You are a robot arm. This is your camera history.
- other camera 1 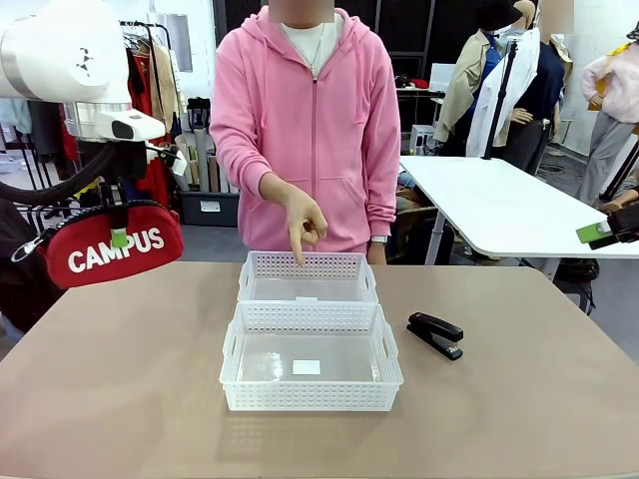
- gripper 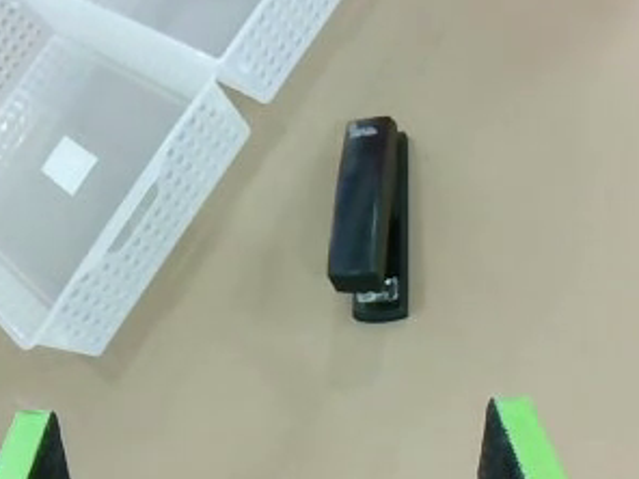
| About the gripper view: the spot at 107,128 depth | 0.600 m. |
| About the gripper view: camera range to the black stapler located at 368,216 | 0.424 m. |
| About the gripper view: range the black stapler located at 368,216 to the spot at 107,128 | 0.272 m. |
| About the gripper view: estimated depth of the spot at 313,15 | 0.535 m. |
